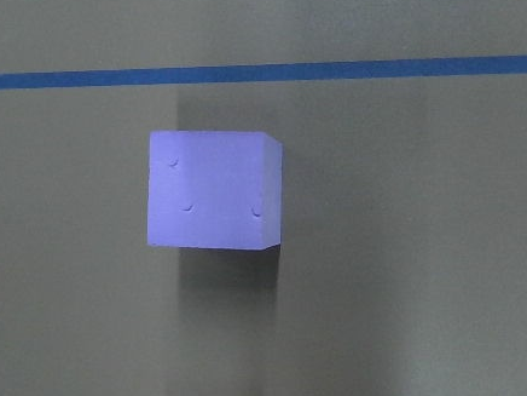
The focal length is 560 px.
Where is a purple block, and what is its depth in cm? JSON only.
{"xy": [215, 181], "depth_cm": 28.4}
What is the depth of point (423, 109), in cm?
32.4
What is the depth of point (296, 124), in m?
0.34
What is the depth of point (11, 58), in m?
0.37
